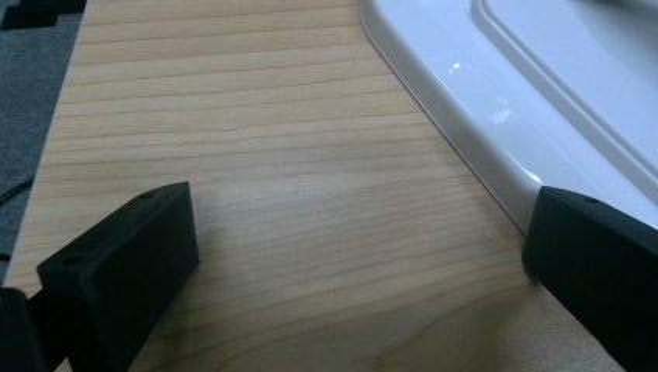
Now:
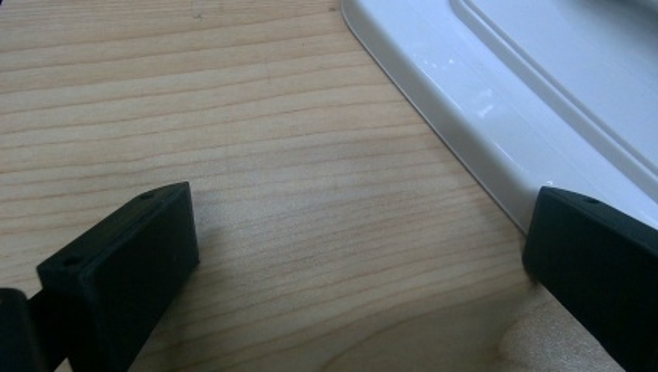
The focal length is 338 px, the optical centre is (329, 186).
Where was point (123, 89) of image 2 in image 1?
[212, 63]
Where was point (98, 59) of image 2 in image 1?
[187, 35]
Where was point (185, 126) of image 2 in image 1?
[274, 101]
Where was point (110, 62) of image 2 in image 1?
[199, 38]
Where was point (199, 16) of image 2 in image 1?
out of view
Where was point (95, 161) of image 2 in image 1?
[190, 130]
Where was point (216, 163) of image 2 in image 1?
[306, 137]
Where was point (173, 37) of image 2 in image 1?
[257, 18]
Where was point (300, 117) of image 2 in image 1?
[384, 97]
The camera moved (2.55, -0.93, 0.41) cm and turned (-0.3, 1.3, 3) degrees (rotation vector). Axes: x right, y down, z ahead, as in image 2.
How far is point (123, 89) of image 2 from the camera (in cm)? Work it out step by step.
In image 1: (212, 63)
Lens distortion: small
Without the rotation = (212, 63) rotated by (0.3, -1.3, -3) degrees = (197, 67)
Disparity in x = 197 - 123 = 74 px
Pixels from centre = 197 - 329 = -132 px
Depth = (focal length * move right - pixels from centre * move ahead) / disparity = (338 * 2.55 - (-132) * 0.41) / 74 = (861.9 - (-54.12)) / 74 = 916.02 / 74 = 12.4 cm
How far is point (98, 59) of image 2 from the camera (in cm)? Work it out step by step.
In image 1: (187, 35)
Lens distortion: small
Without the rotation = (187, 35) rotated by (0.3, -1.3, -3) degrees = (170, 39)
Disparity in x = 170 - 98 = 72 px
Pixels from centre = 170 - 329 = -159 px
Depth = (focal length * move right - pixels from centre * move ahead) / disparity = (338 * 2.55 - (-159) * 0.41) / 72 = (861.9 - (-65.19)) / 72 = 927.09 / 72 = 12.9 cm
